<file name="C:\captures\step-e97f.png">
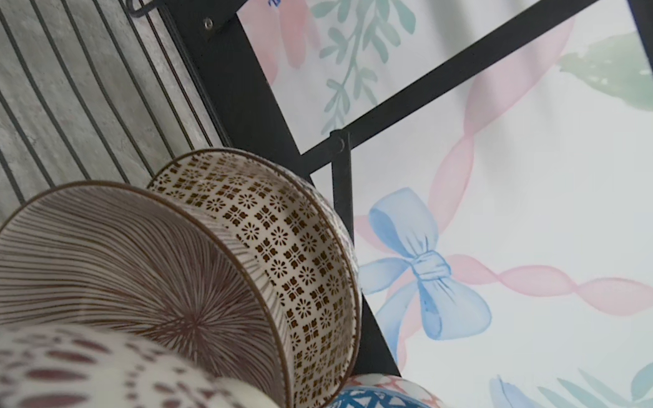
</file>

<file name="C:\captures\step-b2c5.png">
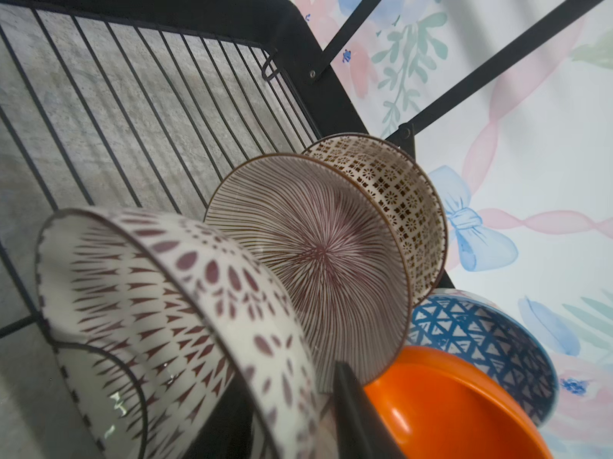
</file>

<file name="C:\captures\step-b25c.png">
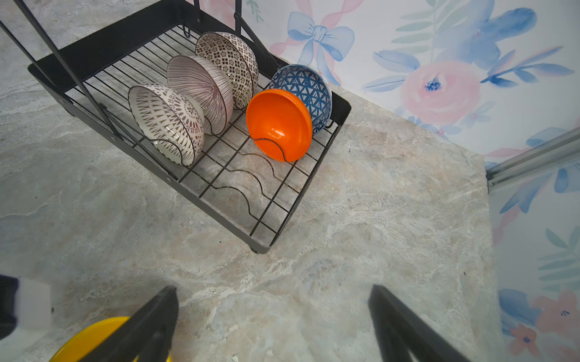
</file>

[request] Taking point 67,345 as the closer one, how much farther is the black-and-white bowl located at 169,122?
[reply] About 13.9 cm
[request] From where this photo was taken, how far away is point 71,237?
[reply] About 26.7 cm
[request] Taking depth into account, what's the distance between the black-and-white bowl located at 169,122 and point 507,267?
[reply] About 67.5 cm
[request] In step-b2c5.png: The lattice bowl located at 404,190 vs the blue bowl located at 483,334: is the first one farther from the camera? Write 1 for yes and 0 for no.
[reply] 0
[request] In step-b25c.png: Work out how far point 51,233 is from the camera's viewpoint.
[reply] About 26.5 cm
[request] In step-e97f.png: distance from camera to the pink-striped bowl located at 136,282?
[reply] About 16.0 cm
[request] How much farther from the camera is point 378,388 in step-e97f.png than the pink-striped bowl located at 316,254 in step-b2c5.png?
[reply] 3.6 cm
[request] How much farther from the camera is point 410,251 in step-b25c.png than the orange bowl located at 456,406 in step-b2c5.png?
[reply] 18.7 cm
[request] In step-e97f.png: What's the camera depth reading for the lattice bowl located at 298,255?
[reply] About 16.1 cm
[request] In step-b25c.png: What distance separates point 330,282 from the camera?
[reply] About 30.2 cm
